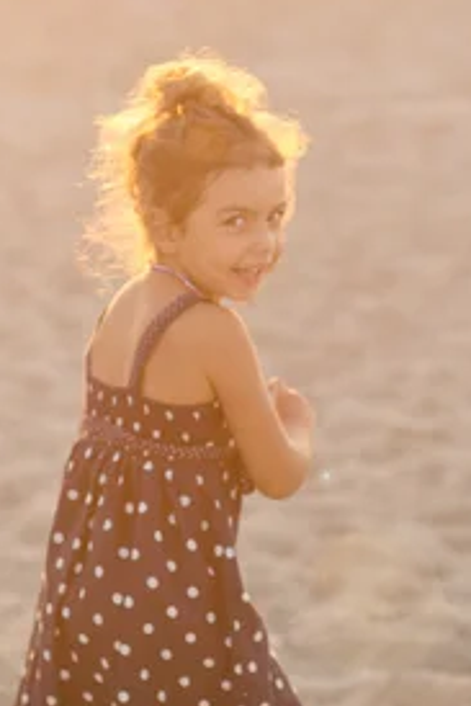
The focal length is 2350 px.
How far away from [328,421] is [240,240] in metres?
3.42

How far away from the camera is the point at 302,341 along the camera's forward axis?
278 inches

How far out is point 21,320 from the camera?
726 centimetres

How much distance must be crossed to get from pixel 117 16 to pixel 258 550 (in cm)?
800

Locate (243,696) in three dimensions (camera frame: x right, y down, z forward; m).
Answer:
(0.01, 0.45, 3.08)

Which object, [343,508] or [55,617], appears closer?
[55,617]

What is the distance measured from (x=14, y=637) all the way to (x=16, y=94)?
20.7ft

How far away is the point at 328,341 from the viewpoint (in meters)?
7.08

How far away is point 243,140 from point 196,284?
0.20 meters

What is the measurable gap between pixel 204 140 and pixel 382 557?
254cm

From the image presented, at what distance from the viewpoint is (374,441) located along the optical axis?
6210mm

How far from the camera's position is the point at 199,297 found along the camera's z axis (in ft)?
9.90

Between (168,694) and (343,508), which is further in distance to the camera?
(343,508)

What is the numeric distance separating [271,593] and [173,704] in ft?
6.92

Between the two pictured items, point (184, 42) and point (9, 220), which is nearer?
point (9, 220)

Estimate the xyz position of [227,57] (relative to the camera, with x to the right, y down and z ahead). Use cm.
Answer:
(-4, -149, 1190)

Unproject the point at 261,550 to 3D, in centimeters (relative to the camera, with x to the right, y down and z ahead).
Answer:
(6, 45, 543)

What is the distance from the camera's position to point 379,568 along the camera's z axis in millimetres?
5307

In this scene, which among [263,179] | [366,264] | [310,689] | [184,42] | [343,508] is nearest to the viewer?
[263,179]

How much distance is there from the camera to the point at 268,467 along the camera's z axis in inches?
120

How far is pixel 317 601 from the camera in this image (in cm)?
511

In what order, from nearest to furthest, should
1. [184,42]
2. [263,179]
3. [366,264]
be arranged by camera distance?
[263,179]
[366,264]
[184,42]

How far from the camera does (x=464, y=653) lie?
15.8 feet
